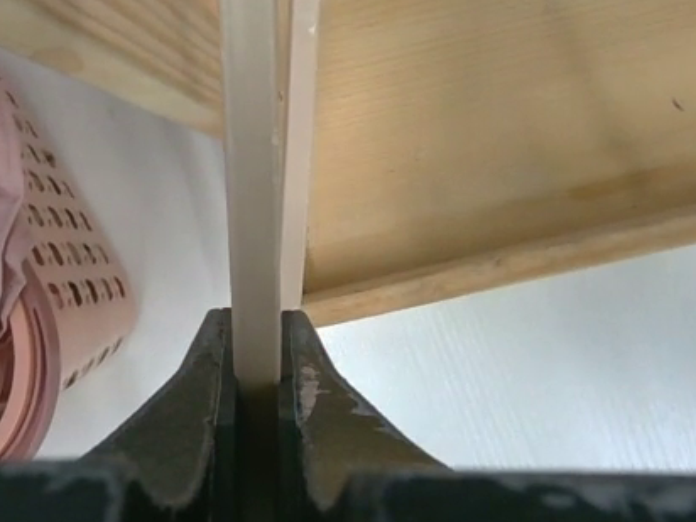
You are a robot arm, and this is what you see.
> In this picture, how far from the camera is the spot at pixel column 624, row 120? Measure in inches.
about 16.3 in
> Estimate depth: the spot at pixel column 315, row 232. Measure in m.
about 0.431 m
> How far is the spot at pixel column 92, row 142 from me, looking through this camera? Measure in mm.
about 444 mm
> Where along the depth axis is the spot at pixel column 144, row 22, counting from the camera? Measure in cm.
about 19.4 cm
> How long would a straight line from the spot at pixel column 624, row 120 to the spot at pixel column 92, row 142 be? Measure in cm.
about 31.3 cm
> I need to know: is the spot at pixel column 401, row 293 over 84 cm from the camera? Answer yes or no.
no
